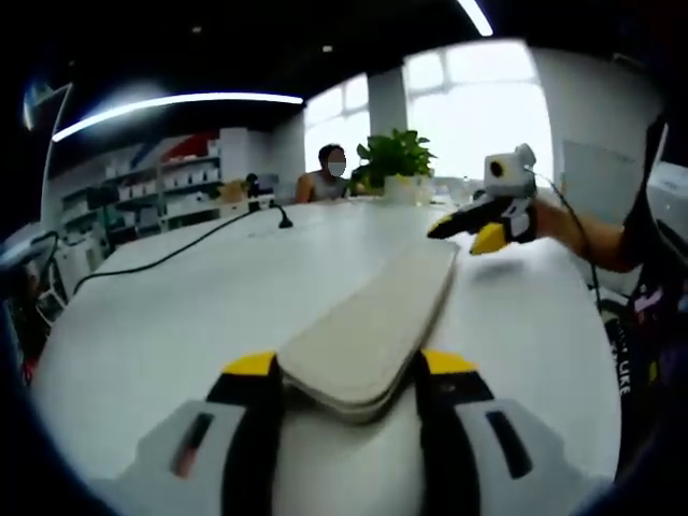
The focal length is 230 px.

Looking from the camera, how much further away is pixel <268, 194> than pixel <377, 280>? 305cm.
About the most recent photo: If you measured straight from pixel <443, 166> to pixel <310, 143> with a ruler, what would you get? 265cm.
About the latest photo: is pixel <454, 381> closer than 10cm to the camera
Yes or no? Yes.
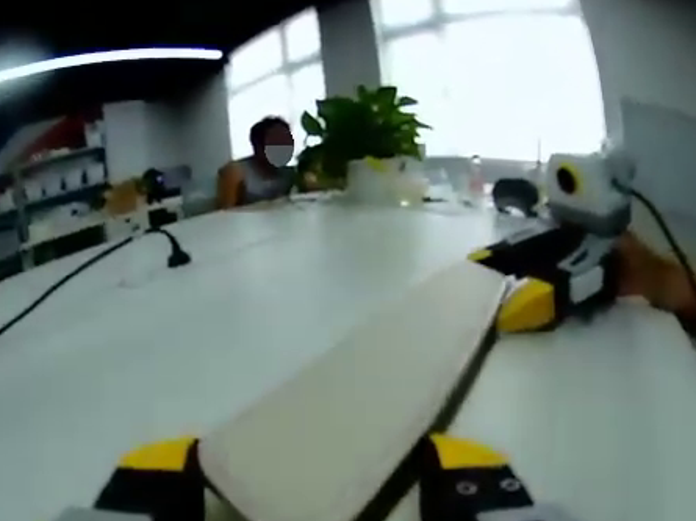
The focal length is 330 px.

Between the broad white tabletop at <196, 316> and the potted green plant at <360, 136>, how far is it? 78cm.
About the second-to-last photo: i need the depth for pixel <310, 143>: 386cm.
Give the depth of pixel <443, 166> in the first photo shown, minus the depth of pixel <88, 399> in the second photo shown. 216cm.
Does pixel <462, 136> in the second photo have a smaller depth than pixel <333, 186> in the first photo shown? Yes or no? No.
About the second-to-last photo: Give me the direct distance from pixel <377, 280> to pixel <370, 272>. 8cm.
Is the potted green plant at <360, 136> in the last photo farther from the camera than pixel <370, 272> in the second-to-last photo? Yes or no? Yes.
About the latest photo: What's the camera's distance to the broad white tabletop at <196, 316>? 26cm.
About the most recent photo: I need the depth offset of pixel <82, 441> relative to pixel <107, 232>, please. -201cm.
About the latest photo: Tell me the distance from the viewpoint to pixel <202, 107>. 409cm.
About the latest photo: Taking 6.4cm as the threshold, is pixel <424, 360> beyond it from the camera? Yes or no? Yes.
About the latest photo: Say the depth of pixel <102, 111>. 343cm.
